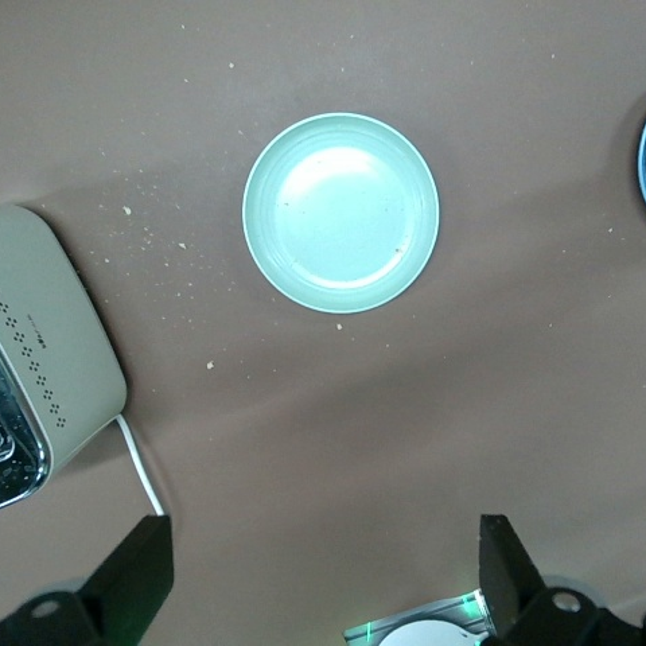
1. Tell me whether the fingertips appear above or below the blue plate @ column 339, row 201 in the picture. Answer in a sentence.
The fingertips appear below the blue plate @ column 339, row 201 in the picture.
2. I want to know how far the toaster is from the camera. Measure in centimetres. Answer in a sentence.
From the lens, the toaster is about 41.1 cm away.
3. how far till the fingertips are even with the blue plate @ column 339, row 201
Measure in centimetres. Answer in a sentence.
The approach-axis offset between the TCP and the blue plate @ column 339, row 201 is 38.8 cm.
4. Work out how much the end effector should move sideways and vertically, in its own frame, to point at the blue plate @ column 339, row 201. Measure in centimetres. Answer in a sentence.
The in-plane displacement from the gripper axis to the blue plate @ column 339, row 201 amounts to 1.2 cm left and 16.0 cm up.
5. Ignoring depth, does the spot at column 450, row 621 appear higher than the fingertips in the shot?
No.
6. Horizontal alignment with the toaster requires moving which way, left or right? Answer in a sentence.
For alignment with the toaster, the direction of travel is left.
